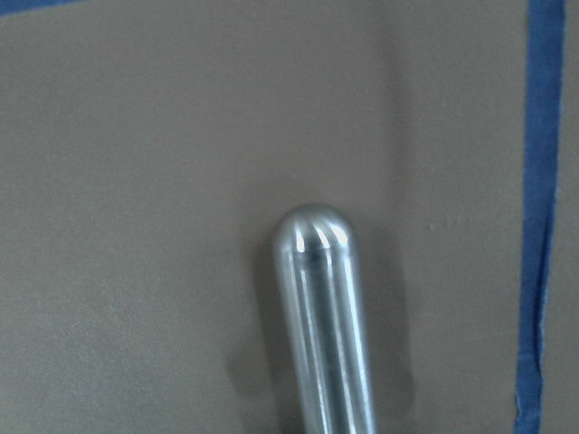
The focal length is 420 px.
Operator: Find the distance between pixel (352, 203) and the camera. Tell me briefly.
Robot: The camera is separated from pixel (352, 203) by 13 cm.
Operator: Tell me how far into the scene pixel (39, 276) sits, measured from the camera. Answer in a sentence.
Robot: From the viewpoint of this photo, pixel (39, 276) is 14 cm away.
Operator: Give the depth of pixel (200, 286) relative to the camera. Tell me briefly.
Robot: Measured from the camera, pixel (200, 286) is 14 cm away.
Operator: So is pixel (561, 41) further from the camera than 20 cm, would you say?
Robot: No
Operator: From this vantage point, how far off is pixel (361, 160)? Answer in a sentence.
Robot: The distance from the camera to pixel (361, 160) comes out to 12 cm.
